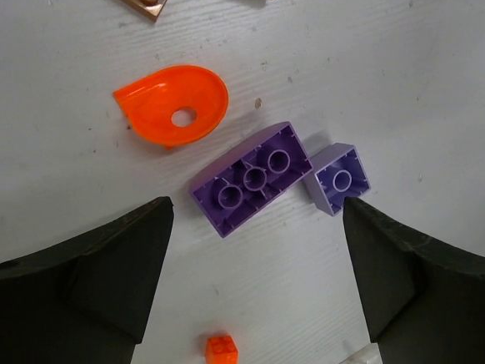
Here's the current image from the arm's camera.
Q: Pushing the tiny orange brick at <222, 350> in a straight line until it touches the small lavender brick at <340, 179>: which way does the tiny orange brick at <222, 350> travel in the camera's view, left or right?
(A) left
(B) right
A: B
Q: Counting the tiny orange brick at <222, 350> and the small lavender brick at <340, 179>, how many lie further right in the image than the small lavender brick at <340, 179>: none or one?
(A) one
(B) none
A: B
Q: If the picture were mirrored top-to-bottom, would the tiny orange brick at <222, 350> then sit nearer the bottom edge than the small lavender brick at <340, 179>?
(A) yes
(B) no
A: B
